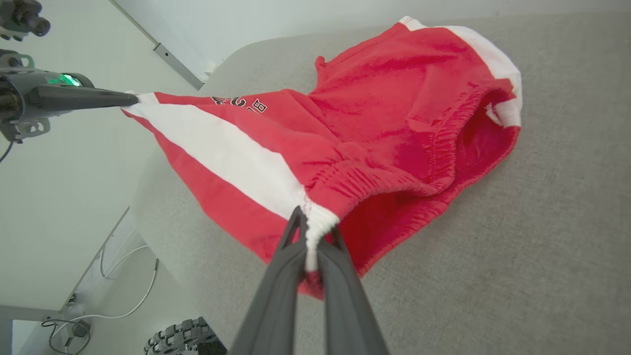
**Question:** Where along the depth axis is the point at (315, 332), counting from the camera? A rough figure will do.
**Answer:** 20 cm

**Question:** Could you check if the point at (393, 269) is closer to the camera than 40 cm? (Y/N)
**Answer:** Y

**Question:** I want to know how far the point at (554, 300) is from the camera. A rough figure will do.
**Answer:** 14 cm

